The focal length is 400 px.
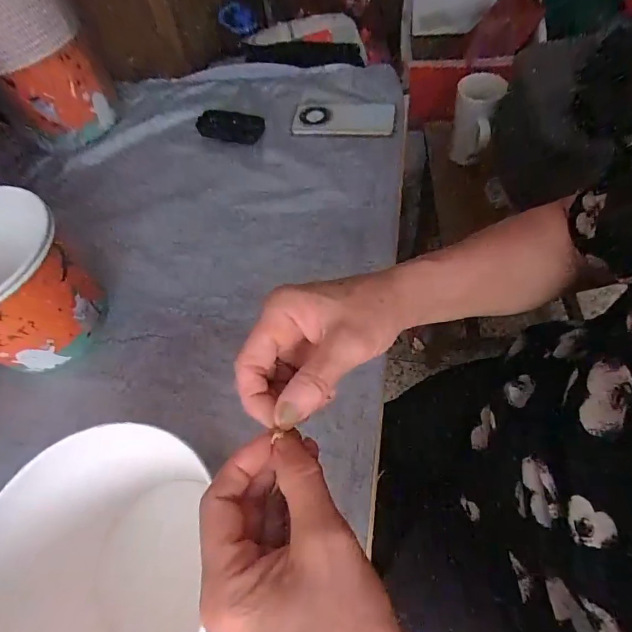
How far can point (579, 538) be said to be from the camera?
27.1cm

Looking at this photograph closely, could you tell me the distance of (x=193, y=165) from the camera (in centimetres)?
59.5

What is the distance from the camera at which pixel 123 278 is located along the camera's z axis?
1.653 ft

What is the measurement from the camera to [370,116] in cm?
63.6

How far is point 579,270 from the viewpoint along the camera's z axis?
1.147ft

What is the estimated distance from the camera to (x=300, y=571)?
180 millimetres

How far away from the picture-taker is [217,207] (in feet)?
1.842

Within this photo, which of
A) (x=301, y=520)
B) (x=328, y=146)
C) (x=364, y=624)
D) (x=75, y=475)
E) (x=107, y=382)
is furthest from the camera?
(x=328, y=146)

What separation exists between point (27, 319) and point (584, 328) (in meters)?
0.514

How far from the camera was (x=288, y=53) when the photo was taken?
105.0cm

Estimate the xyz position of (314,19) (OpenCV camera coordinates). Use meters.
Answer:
(-0.003, -0.725, 0.977)

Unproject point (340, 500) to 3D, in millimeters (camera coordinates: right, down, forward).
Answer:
(22, 169, 366)

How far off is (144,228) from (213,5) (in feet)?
3.114

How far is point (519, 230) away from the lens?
1.096ft

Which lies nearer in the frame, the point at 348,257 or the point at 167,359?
the point at 167,359

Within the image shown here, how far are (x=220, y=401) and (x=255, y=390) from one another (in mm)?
193

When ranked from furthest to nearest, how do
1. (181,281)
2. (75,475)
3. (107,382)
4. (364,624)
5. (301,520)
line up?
(181,281), (107,382), (75,475), (301,520), (364,624)

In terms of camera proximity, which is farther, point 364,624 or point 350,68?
point 350,68

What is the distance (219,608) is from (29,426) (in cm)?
36.1

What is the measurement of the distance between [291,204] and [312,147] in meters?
0.115

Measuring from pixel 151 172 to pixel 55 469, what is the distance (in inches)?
17.94

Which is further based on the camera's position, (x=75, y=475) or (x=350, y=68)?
(x=350, y=68)

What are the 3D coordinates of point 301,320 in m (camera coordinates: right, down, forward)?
(-0.009, 0.003, 0.246)
